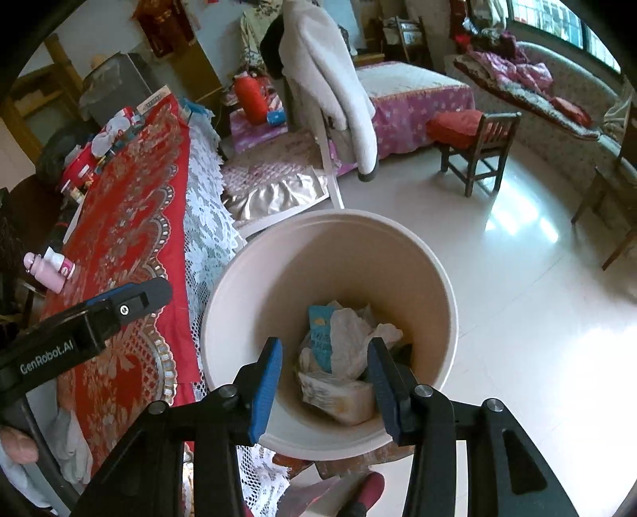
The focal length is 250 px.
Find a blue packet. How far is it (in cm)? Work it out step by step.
Position in the image: (319, 315)
Edges: (318, 364), (322, 306)
Span in pixels = √((322 - 318)² + (364 - 306)²) = 58 px
Physical span ≈ 9.8 cm
Depth = focal length × physical span / span in pixels = 250 × 9.8 / 58 = 42.2 cm
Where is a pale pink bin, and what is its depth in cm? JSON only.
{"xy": [354, 257], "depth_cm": 33.0}
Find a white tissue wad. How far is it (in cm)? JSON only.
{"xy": [348, 401], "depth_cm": 30.1}
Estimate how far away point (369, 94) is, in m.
1.04
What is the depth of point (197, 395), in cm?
20.1
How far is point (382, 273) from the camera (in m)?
0.32
